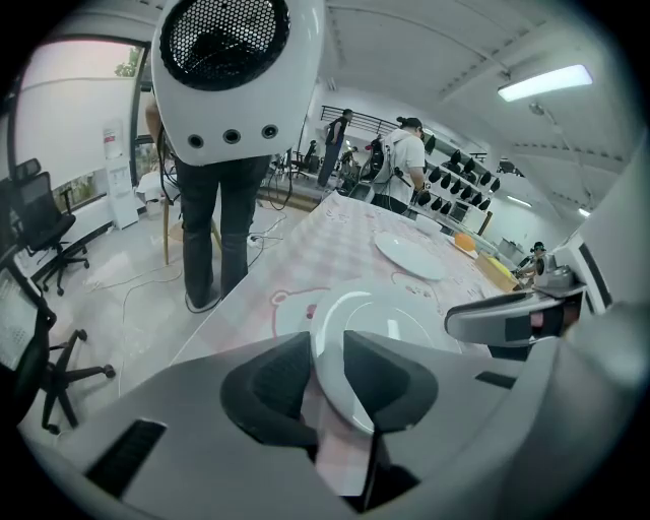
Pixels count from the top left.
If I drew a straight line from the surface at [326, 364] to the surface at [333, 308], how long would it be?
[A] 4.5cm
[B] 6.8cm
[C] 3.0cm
A
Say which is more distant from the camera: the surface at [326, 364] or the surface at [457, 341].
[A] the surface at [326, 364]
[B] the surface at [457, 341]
B
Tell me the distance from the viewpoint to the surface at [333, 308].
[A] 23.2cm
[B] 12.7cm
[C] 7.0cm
B
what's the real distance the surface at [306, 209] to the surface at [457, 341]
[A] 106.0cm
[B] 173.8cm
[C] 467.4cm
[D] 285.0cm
D
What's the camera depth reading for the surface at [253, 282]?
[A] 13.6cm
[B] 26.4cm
A
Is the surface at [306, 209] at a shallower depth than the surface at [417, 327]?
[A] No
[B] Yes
A
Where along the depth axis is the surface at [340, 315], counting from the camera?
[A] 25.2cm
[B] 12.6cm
B
